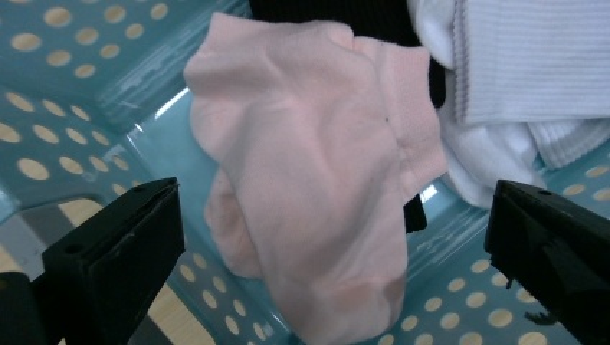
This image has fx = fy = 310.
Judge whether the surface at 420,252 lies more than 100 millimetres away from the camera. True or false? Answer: true
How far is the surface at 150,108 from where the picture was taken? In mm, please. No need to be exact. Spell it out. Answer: one hundred sixty-eight millimetres
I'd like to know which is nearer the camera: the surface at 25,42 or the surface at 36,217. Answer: the surface at 36,217
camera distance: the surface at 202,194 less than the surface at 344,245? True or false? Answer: false
